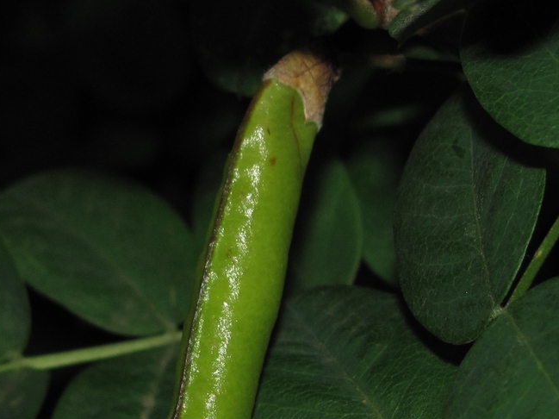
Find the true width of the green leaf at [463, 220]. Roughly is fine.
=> About 1 cm.
